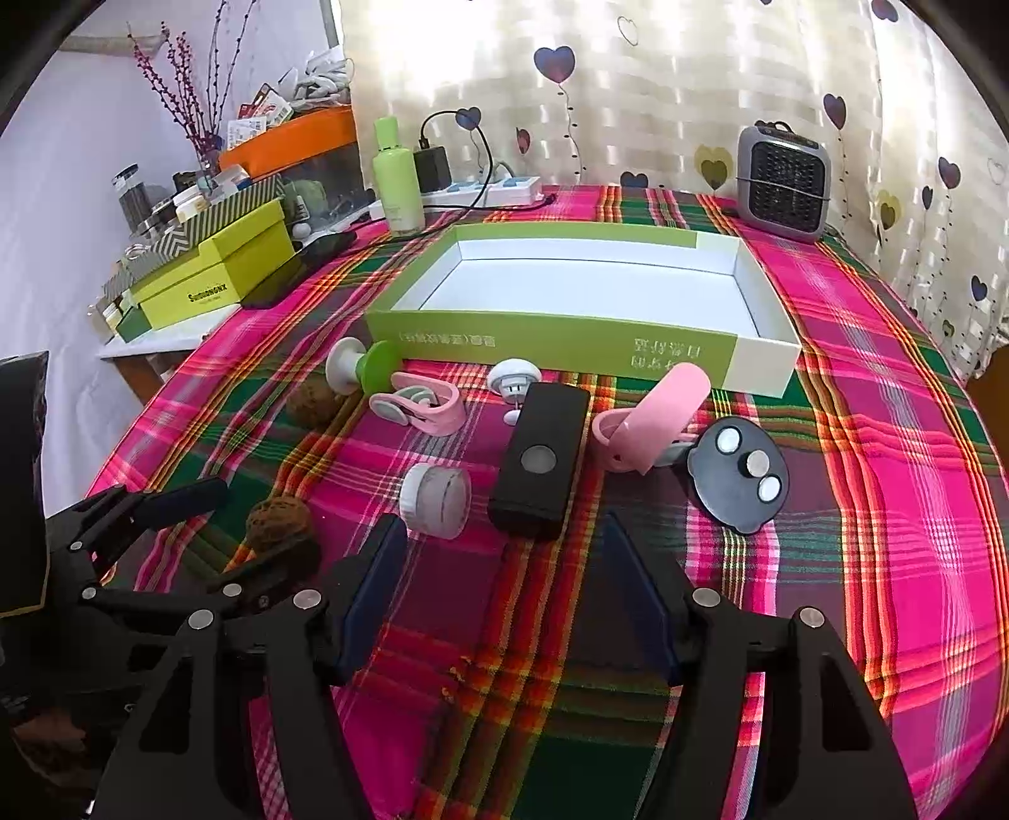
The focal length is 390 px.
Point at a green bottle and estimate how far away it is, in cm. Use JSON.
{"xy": [394, 166], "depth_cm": 36.0}
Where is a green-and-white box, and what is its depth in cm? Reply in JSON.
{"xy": [583, 297], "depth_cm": 25.7}
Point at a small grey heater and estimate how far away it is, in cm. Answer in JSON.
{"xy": [782, 169], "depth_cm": 27.5}
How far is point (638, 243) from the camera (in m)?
0.271
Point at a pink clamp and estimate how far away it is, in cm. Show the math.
Location: (425, 402)
Edges: (411, 425), (428, 377)
Size in the image = √((428 − 411)² + (425 − 377)²) = 51 px
True size ≈ 2.5 cm
Depth = focal length × true size ÷ size in the image = 390 × 2.5 ÷ 51 = 19.1 cm
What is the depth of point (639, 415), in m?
0.129
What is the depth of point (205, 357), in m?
0.304
